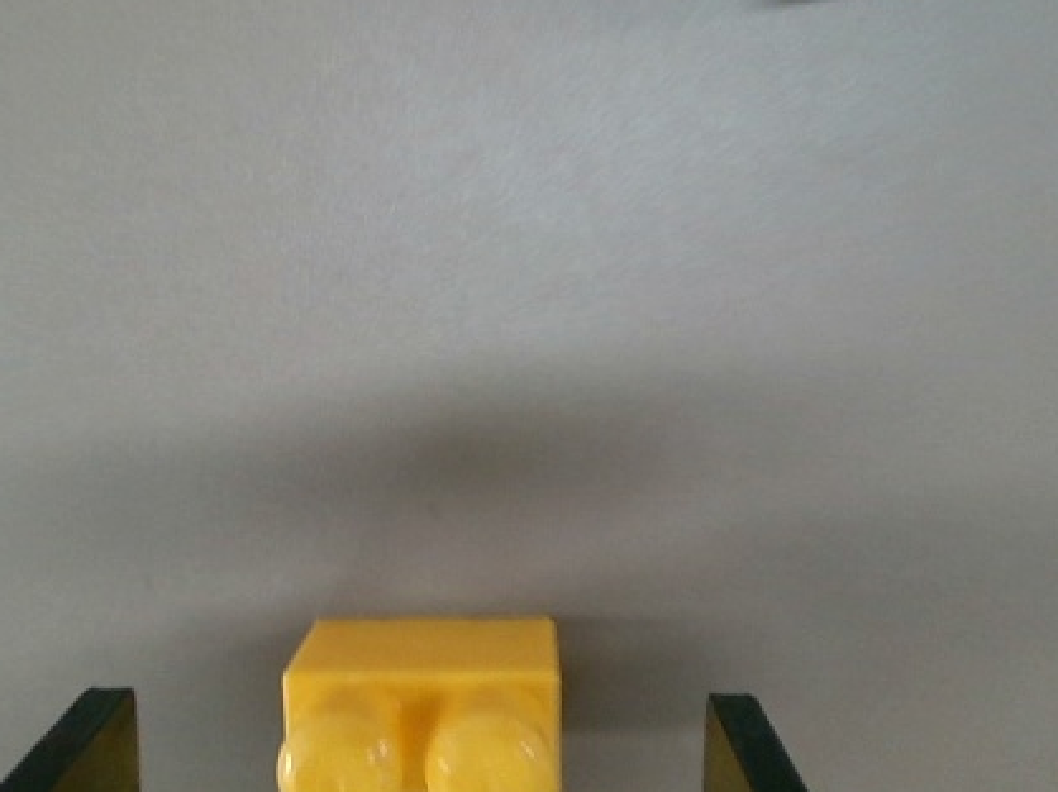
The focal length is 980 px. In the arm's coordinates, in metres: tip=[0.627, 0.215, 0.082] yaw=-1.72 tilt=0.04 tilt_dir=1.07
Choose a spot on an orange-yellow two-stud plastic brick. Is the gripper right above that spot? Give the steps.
Orange-yellow two-stud plastic brick: at (408, 709)
Spot straight below the gripper: (460, 563)
Offset right in the image: about -0.009 m
Offset up in the image: about -0.021 m
Image right, in the arm's axes = (cos(yaw), sin(yaw)) = (cos(-1.72), sin(-1.72)) = (-0.149, -0.989)
Image up, in the arm's axes = (-sin(yaw), cos(yaw)) = (0.989, -0.149)
Move = offset right * image right + offset up * image up = -0.009 * (-0.149, -0.989) + (-0.021) * (0.989, -0.149) = (-0.019, 0.012) m
Goal = tip + move = (0.627, 0.215) + (-0.019, 0.012) = (0.608, 0.227) m
Length of the move = sqrt((-0.019)^2 + 0.012^2) = 0.022 m
Lined up (within 0.02 m)? 0.022 >= 0.02, so no
